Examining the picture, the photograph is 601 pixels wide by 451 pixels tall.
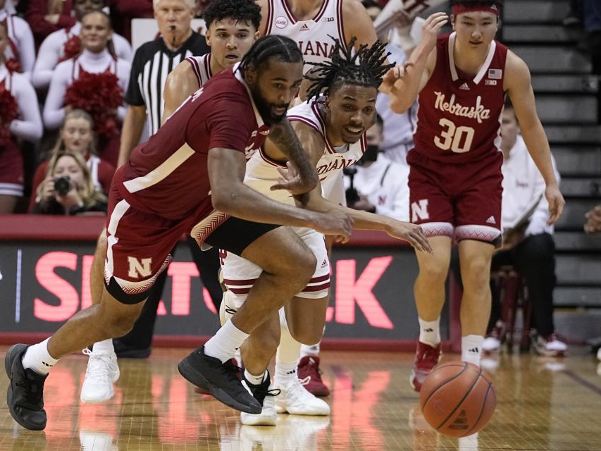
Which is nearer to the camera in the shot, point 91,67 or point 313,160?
point 313,160

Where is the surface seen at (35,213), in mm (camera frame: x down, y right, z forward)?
(-90, -2041, 16078)

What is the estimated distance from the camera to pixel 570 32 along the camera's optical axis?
2100 cm

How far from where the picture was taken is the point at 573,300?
19829mm

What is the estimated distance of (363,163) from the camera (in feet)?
55.1

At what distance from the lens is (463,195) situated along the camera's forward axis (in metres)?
11.9

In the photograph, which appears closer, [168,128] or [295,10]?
[168,128]

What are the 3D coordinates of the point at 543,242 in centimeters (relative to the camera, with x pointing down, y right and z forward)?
(13, 193, 1661)

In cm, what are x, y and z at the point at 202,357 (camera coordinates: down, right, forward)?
(59, -43, 925)

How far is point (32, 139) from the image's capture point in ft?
58.5

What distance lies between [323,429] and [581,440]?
4.03 feet

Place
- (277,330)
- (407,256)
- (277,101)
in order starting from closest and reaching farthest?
(277,101)
(277,330)
(407,256)

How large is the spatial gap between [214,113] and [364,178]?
30.2 feet

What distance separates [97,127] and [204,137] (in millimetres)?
9160

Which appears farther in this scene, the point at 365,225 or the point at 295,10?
the point at 295,10

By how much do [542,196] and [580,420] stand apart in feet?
20.6

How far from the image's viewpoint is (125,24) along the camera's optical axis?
19843mm

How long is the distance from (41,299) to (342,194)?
4.39 m

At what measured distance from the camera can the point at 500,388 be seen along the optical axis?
507 inches

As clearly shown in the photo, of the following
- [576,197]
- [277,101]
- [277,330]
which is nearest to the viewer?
[277,101]

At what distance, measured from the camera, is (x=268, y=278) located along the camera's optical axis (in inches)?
362

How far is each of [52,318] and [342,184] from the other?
4403 millimetres

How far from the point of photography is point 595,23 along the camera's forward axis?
1983 cm
